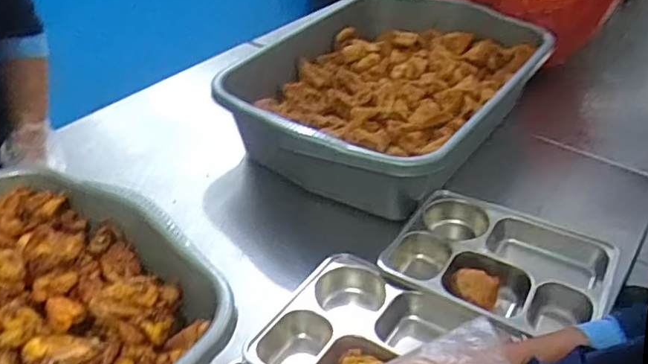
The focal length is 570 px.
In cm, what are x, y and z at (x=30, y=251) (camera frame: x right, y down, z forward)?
(-35.3, 8.4, 68.5)

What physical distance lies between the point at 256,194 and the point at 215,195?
8.6cm

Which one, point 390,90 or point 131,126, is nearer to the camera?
point 390,90

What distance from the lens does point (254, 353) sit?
2.235 ft

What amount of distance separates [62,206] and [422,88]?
729 mm

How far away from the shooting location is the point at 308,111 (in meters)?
1.14

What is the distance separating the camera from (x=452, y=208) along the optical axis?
0.96 m

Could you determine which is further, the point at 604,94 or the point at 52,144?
the point at 604,94

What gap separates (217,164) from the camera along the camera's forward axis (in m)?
1.53

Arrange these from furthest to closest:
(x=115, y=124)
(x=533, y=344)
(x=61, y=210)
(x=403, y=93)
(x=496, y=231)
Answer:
(x=115, y=124), (x=403, y=93), (x=496, y=231), (x=61, y=210), (x=533, y=344)

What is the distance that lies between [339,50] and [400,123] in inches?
13.99

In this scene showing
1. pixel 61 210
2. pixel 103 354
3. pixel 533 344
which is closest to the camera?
pixel 533 344

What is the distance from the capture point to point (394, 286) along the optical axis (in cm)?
78.6

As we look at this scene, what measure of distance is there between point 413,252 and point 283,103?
44.2cm

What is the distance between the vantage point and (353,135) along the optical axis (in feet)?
3.37

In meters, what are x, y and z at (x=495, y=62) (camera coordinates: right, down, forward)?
(0.383, -0.268, 1.284)

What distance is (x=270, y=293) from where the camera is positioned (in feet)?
3.12

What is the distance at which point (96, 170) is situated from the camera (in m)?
1.43

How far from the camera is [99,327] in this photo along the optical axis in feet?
2.22

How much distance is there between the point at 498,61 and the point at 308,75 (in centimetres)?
42.9

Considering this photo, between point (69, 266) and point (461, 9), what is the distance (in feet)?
4.36

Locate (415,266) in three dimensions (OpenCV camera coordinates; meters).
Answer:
(0.141, 0.131, 0.886)
